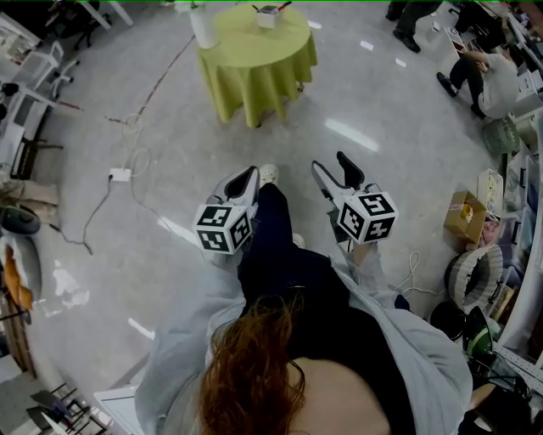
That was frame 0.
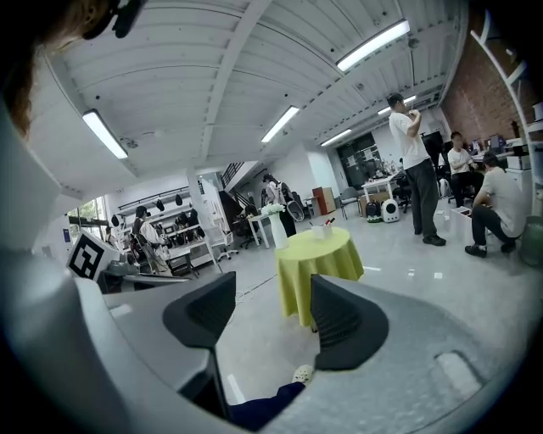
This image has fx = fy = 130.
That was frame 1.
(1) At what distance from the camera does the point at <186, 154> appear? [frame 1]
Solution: 2.82 m.
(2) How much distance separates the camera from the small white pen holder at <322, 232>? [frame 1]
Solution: 0.75 m.
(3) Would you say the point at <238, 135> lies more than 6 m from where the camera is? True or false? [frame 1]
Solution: False.
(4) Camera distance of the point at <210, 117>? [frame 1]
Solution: 1.80 m.
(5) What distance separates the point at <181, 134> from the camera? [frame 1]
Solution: 2.06 m.
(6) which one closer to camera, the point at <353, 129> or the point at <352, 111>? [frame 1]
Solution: The point at <352, 111>.
